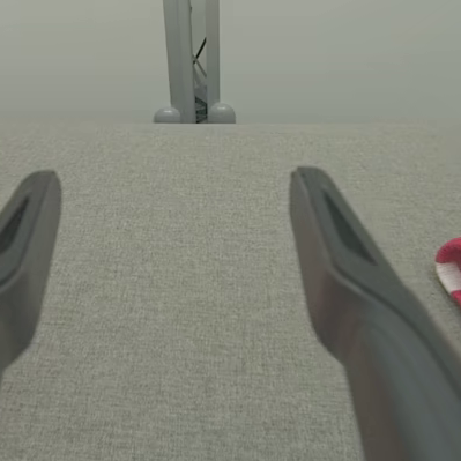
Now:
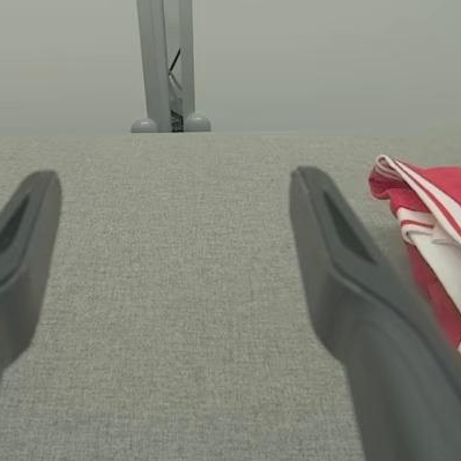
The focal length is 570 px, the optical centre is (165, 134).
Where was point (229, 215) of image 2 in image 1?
[248, 214]
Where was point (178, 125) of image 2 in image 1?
[202, 114]
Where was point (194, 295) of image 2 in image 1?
[208, 299]
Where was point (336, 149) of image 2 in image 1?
[364, 146]
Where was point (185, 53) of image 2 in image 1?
[211, 40]
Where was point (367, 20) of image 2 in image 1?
[402, 9]
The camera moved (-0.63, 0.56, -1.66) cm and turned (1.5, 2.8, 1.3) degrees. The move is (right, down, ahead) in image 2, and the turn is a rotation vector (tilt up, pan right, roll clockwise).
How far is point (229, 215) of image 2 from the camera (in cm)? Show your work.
In image 1: (248, 214)
Lens distortion: small
Corrected for the turn = (248, 214) rotated by (-1.5, -2.8, -1.3) degrees = (222, 227)
Shift in y = 227 - 215 = 12 px
Pixels from centre = 227 - 134 = 93 px
Depth = (focal length * move down - pixels from centre * move ahead) / shift = (570 * 0.56 - 93 * (-1.66)) / 12 = (319.2 - (-154.38)) / 12 = 473.58 / 12 = 39.5 cm
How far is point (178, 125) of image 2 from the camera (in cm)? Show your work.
In image 1: (202, 114)
Lens distortion: small
Corrected for the turn = (202, 114) rotated by (-1.5, -2.8, -1.3) degrees = (174, 128)
Shift in x = 174 - 178 = -4 px, too small to triangulate
Depth by eye: about 85.7 cm
